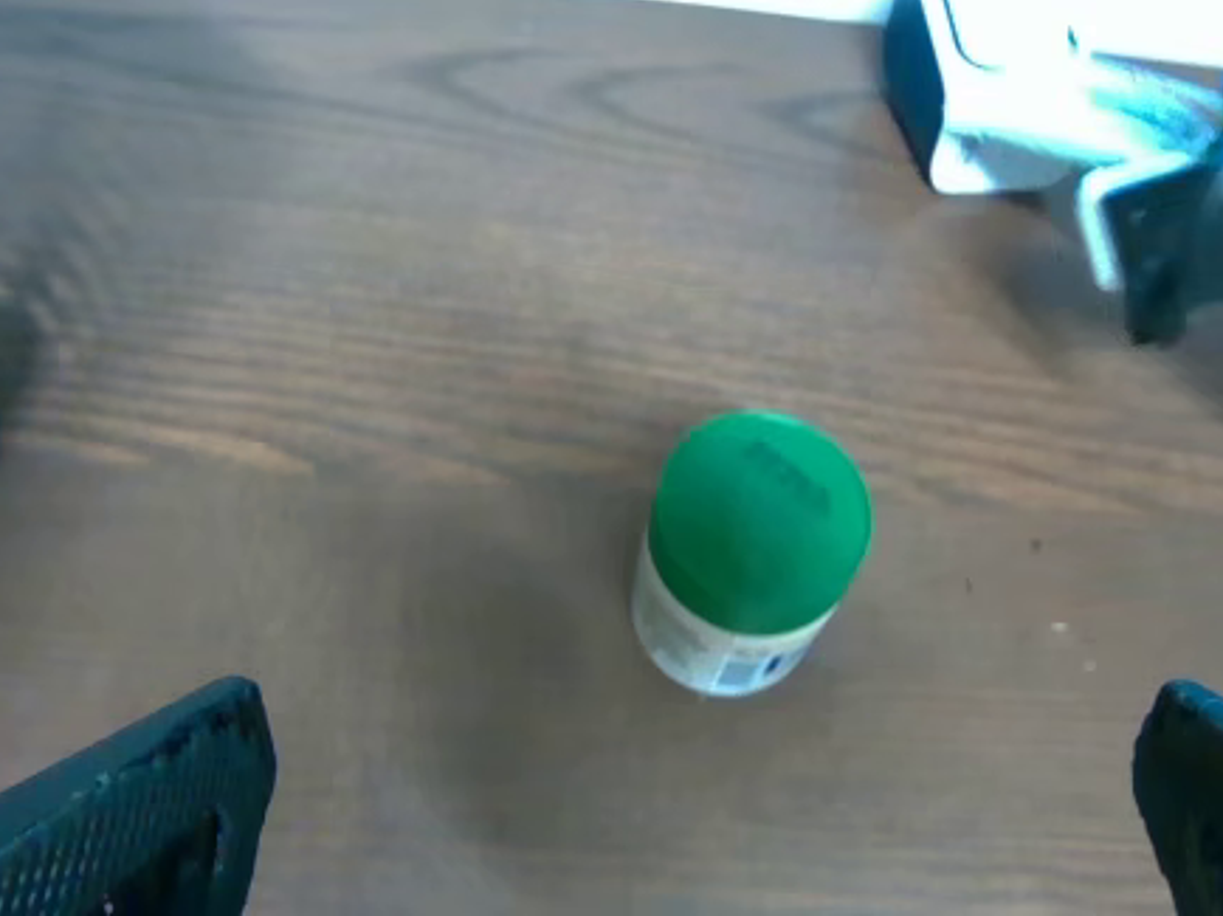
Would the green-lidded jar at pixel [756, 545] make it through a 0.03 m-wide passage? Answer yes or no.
no

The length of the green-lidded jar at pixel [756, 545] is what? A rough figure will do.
0.10 m

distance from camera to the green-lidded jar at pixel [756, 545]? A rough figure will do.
0.26 m

